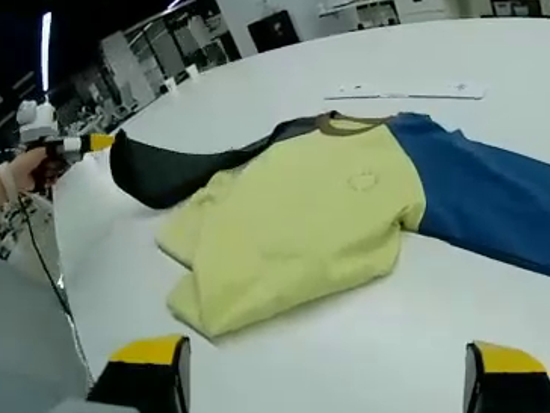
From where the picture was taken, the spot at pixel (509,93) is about 34 centimeters away.
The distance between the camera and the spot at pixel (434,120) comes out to 36 centimeters.
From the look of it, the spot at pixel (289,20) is 251 centimeters from the camera.
